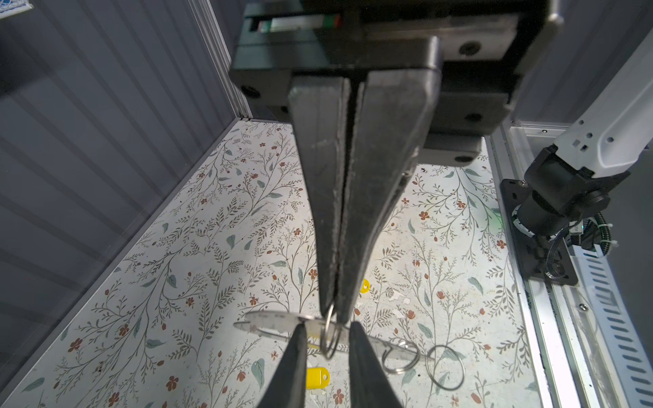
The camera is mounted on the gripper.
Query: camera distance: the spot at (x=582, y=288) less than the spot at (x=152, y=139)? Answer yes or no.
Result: Yes.
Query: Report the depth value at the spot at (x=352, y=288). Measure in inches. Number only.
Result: 3
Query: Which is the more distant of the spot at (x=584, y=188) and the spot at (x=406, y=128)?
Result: spot at (x=584, y=188)
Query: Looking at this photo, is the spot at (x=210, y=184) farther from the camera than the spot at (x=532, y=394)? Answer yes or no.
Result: Yes.
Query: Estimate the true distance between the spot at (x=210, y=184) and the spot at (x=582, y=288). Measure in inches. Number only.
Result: 29
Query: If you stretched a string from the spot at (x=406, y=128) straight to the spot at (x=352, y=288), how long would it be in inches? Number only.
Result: 2
